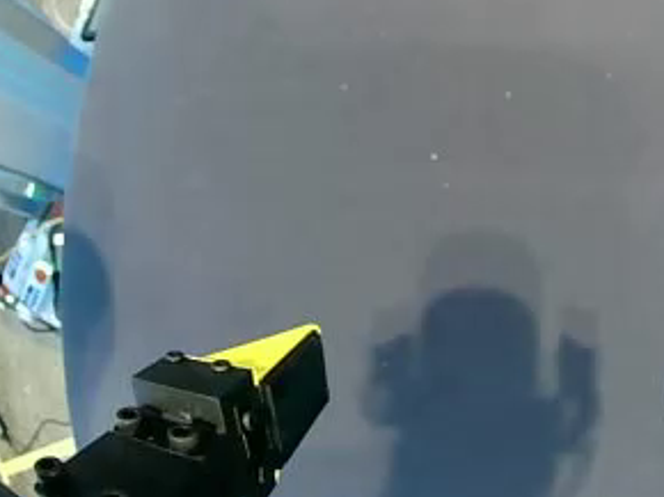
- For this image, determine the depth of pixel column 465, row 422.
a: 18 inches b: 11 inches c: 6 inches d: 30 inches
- b
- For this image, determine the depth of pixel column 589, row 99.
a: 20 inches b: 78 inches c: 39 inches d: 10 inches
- d
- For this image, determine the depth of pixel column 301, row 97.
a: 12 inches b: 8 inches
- a
